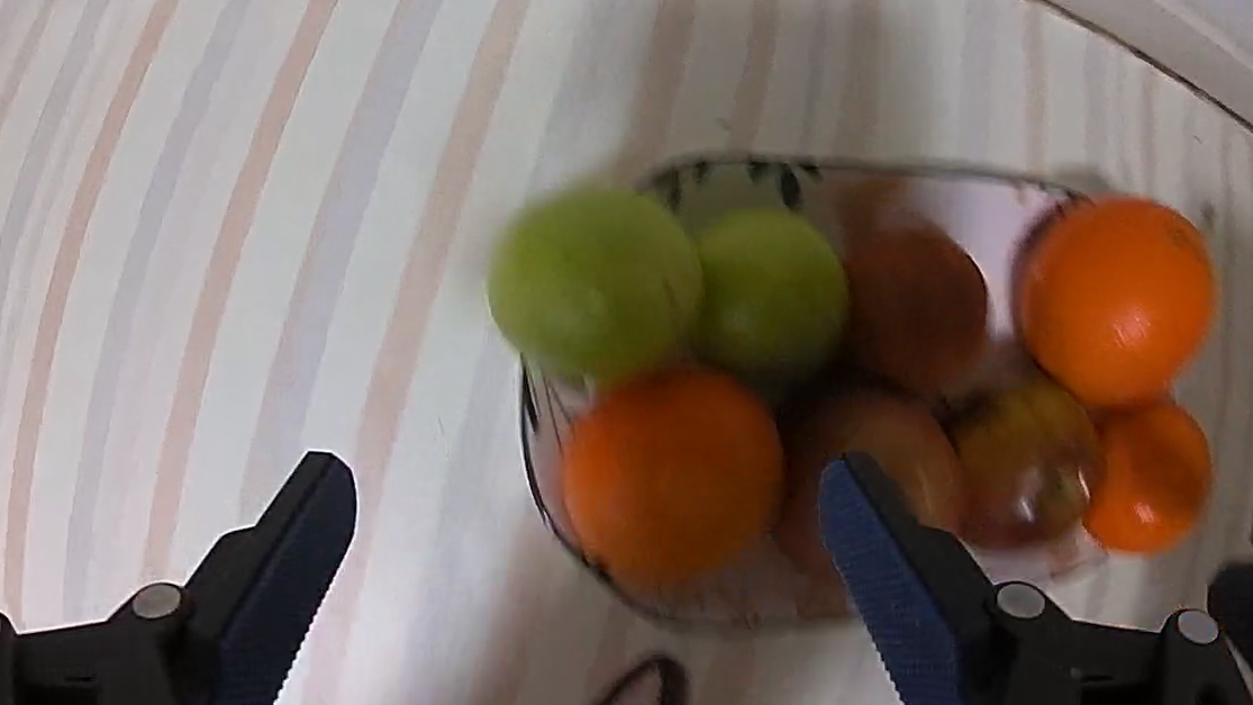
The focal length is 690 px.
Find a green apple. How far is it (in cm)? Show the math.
Pixel: (593, 285)
Edges: (492, 258), (696, 307)
Size in the image = sqrt((696 - 492)^2 + (307 - 258)^2) = 210 px
Real size ≈ 5.3 cm
Depth = focal length * real size / size in the image = 690 * 5.3 / 210 = 17.4 cm
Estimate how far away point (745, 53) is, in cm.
26.4
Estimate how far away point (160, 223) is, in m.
0.241
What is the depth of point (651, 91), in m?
0.259
